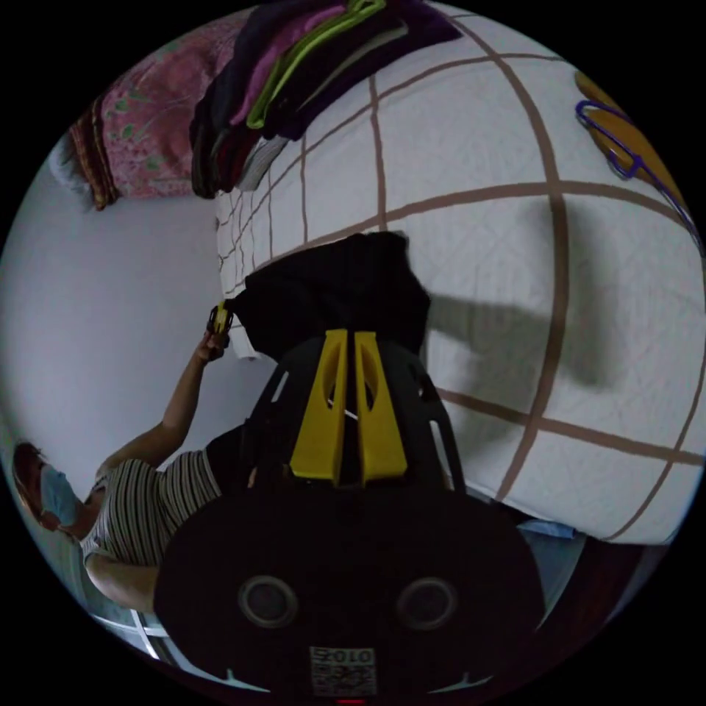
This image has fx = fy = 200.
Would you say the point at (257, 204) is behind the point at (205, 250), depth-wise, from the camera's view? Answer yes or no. no
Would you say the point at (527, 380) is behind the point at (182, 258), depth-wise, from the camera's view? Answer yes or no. no
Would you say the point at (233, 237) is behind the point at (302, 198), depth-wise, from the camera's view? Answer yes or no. yes
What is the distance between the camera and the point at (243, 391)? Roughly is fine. 1724 millimetres
